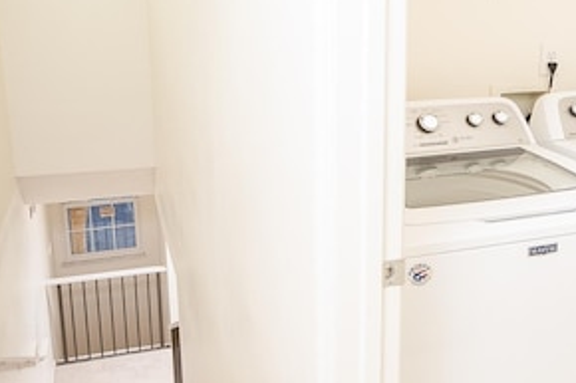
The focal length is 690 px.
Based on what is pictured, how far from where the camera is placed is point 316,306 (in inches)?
53.8

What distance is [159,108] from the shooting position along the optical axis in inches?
175

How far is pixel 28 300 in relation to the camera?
17.0ft

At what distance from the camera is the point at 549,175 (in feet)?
6.59

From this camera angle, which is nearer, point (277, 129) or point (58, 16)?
point (277, 129)

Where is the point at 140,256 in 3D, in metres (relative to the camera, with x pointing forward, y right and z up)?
(8.30, -1.74, -0.77)

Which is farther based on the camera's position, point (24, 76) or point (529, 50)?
point (24, 76)

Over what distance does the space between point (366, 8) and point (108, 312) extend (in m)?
7.29

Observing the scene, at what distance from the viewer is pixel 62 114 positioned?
15.8 ft

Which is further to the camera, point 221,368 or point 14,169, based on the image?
point 14,169

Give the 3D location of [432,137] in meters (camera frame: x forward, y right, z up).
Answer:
(2.22, 0.48, 0.18)

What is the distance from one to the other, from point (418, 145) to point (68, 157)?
10.9 feet

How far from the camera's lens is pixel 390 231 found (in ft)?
4.31

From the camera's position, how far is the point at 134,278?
26.3 feet

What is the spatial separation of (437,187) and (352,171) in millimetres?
799

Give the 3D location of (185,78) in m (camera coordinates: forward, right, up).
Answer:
(3.07, -0.45, 0.51)

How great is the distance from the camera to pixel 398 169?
129 centimetres

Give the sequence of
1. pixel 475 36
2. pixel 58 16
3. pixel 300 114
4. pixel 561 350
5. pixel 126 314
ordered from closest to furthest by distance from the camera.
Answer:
1. pixel 300 114
2. pixel 561 350
3. pixel 475 36
4. pixel 58 16
5. pixel 126 314

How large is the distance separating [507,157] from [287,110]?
3.46 feet

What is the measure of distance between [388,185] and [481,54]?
4.90 ft

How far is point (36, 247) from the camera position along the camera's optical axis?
234 inches

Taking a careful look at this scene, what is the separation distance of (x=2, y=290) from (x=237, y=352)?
7.52 feet

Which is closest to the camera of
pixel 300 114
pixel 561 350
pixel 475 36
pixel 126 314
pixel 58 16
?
pixel 300 114
